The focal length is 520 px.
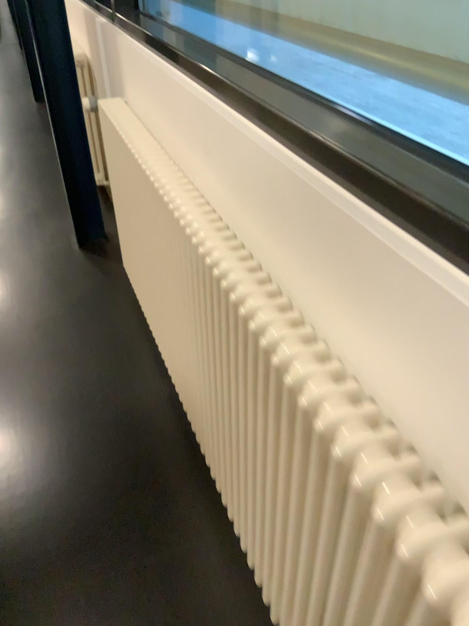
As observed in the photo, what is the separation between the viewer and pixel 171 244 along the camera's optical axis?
1.28 meters

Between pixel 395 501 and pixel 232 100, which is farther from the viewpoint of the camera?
pixel 232 100

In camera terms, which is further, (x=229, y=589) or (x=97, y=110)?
(x=97, y=110)

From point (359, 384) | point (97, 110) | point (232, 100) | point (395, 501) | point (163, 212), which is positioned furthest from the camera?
point (97, 110)

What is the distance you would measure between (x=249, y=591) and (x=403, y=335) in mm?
983

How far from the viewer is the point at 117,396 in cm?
191

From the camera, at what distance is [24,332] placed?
223cm

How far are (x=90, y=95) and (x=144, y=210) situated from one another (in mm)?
1613

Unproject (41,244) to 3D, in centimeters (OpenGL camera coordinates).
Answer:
(-106, 34, -289)

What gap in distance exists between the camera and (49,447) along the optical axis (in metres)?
1.73

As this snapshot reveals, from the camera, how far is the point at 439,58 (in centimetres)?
432

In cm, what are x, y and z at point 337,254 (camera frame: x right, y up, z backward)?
(15, 8, -76)

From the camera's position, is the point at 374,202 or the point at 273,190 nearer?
the point at 374,202

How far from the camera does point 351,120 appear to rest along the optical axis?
2.87ft

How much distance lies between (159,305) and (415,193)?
1122 millimetres

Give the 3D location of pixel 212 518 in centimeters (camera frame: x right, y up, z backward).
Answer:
(-6, -61, -151)

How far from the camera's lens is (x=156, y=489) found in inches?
62.9

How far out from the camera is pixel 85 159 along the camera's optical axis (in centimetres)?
266

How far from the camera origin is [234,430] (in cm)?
113

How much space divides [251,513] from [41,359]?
1264 mm

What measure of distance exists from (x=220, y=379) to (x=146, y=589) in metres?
0.63

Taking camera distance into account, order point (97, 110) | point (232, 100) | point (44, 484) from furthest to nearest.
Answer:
point (97, 110) → point (44, 484) → point (232, 100)

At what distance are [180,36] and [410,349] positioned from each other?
1.31m
